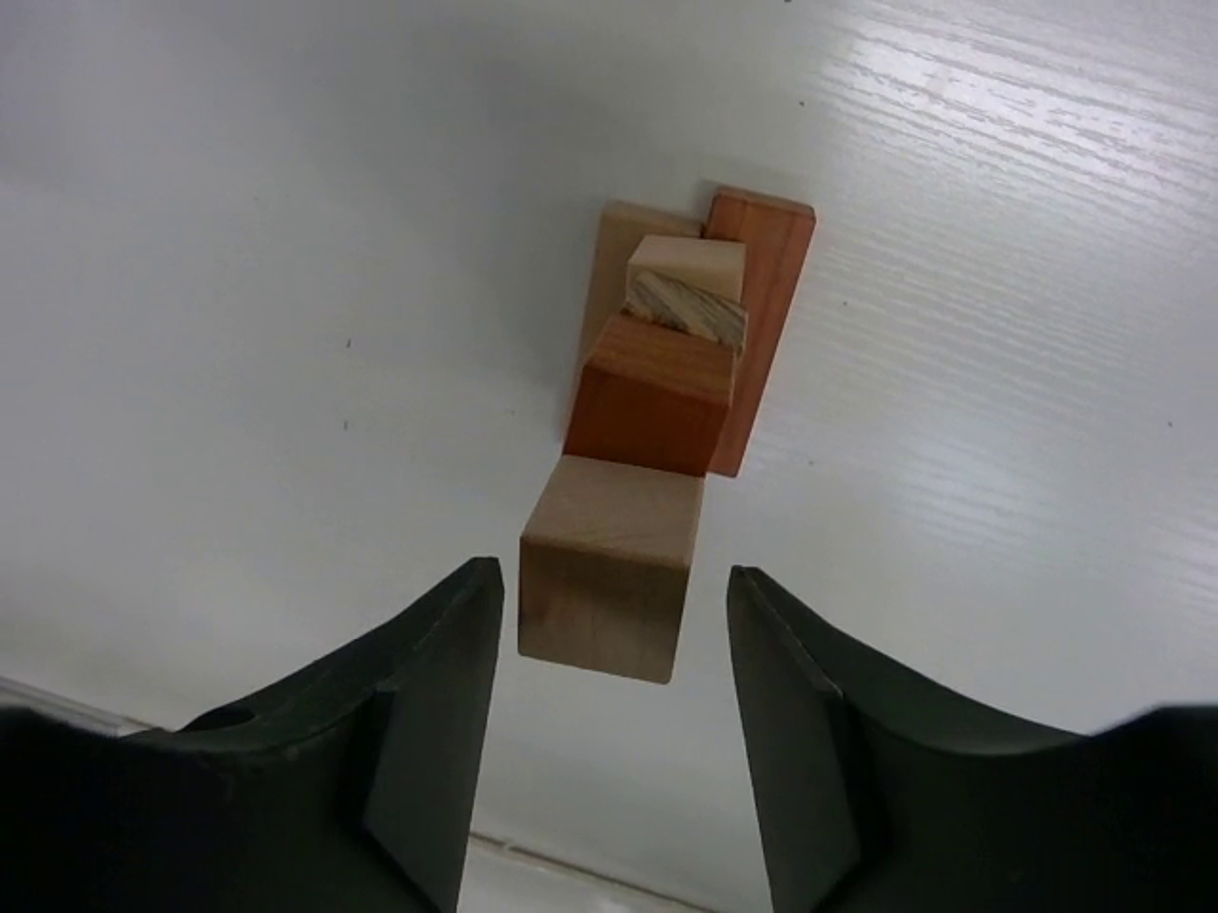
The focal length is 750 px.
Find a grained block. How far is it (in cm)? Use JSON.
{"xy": [606, 543], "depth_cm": 13.0}
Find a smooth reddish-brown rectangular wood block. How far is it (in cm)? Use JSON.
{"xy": [771, 227], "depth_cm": 21.2}
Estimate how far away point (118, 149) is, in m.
0.25
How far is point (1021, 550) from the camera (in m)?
0.27
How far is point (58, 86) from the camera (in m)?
0.24
